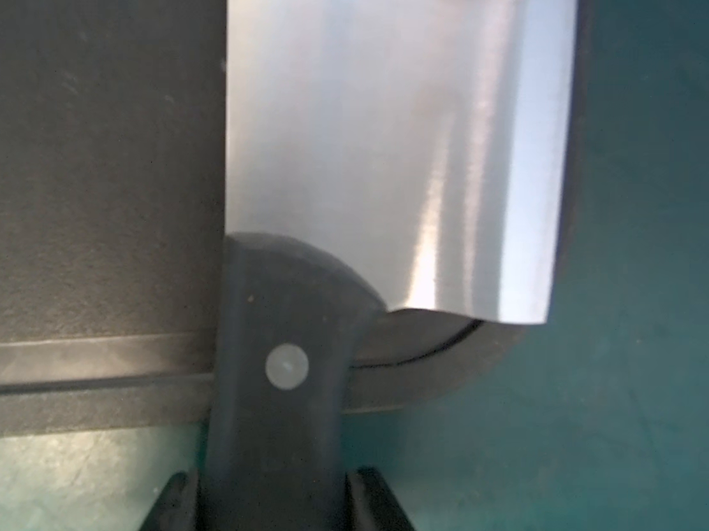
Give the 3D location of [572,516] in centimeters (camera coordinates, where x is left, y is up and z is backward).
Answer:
(-5.4, -6.1, -12.5)

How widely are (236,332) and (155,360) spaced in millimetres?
24

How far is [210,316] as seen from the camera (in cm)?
9.2

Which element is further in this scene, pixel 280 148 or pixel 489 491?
pixel 489 491

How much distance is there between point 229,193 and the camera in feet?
0.293

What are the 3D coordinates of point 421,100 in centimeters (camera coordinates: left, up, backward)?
(-1.3, 3.2, -9.6)

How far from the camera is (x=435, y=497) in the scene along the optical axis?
11.4 cm

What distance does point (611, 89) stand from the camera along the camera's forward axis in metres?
0.112

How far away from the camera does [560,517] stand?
0.125m

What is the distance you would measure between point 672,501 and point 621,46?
10.8 cm

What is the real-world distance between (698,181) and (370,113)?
0.267 feet

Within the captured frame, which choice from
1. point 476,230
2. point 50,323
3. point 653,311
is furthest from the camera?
point 653,311

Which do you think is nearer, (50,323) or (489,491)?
(50,323)

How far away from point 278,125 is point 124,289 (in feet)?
0.155

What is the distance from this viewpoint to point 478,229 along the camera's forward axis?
10.3 cm

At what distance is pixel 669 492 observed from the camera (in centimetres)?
13.2

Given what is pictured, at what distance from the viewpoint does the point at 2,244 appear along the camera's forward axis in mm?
76

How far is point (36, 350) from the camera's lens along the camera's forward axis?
81 mm

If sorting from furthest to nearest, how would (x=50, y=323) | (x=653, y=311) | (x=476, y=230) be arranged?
1. (x=653, y=311)
2. (x=476, y=230)
3. (x=50, y=323)

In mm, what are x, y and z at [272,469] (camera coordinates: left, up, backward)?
(16, -36, -79)

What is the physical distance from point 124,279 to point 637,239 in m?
0.120

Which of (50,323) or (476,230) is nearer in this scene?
(50,323)

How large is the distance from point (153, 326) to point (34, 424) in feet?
0.112
